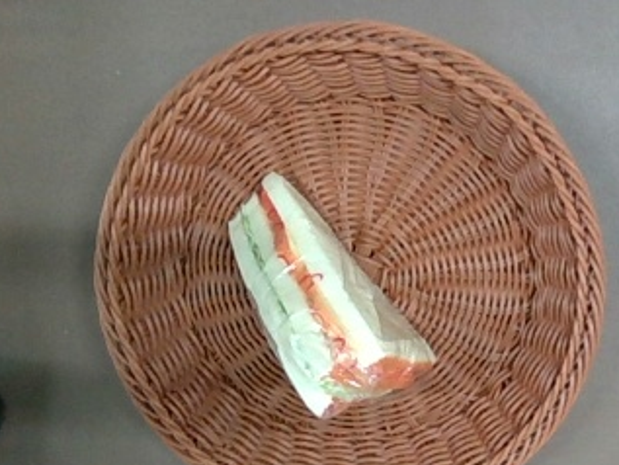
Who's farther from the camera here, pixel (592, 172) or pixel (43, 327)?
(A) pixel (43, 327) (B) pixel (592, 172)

A

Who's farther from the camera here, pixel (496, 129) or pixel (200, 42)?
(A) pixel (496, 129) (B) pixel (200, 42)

B

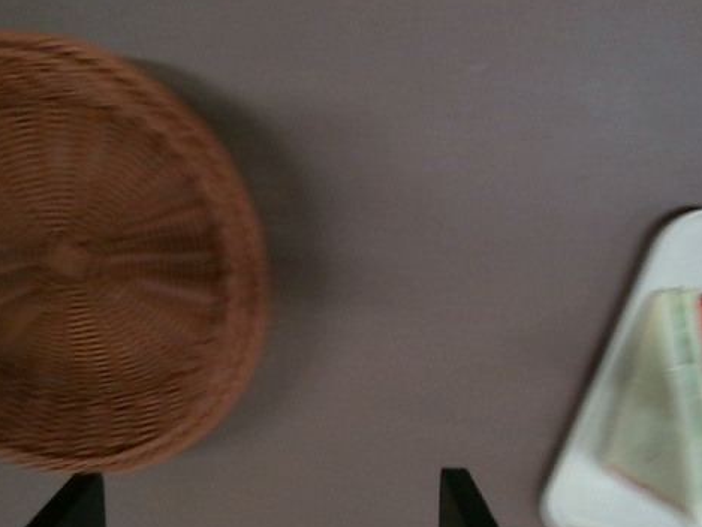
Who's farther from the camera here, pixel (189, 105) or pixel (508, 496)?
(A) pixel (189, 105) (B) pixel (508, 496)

B

